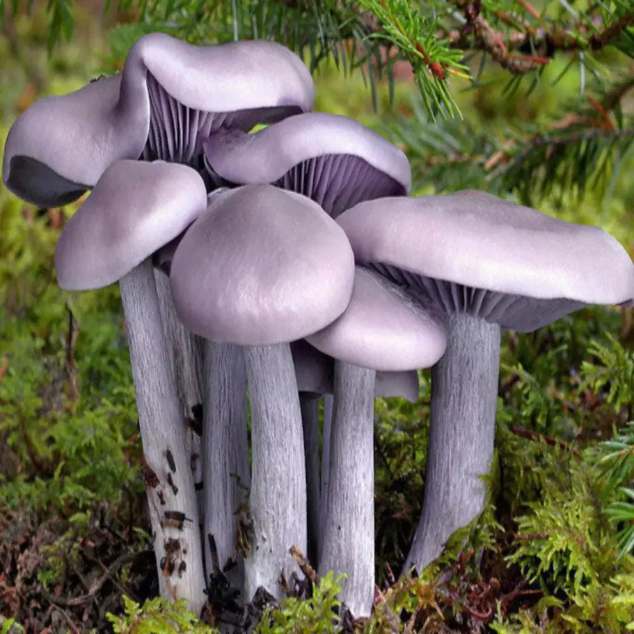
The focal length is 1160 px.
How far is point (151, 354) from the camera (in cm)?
26.9
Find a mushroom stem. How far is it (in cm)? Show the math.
Pixel: (162, 444)
Edges: (137, 266), (193, 611)
Size in pixels = √((193 − 137)² + (611 − 266)²) = 350 px
Actual size ≈ 8.3 cm
Depth = focal length × actual size / size in pixels = 1160 × 8.3 / 350 = 27.5 cm
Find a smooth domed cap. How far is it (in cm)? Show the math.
Pixel: (300, 148)
Edges: (205, 150), (397, 148)
Size in pixels = √((397 − 205)² + (150 − 148)²) = 192 px
Actual size ≈ 4.2 cm
Depth = focal length × actual size / size in pixels = 1160 × 4.2 / 192 = 25.4 cm
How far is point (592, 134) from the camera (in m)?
0.358
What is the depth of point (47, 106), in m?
0.258
